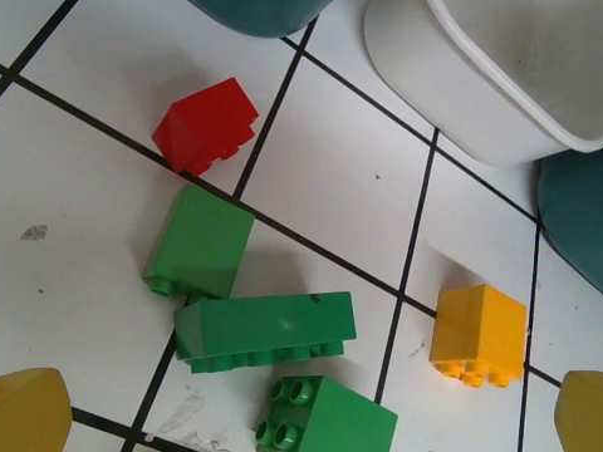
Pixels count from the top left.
From where the picture was taken, the spot at pixel column 14, row 9 is about 19.4 cm away.
A straight line from the spot at pixel column 69, row 126 to the spot at pixel column 60, row 421 would be 13.4 cm long.
Measured point to point, the spot at pixel column 261, row 29 and the spot at pixel column 445, row 175 are 13.9 cm apart.
The vector from the spot at pixel column 454, row 188 to the spot at pixel column 336, row 15 has a length of 12.5 cm.
The range offset of the spot at pixel column 445, row 175 beyond the spot at pixel column 69, row 126 is 10.6 cm.
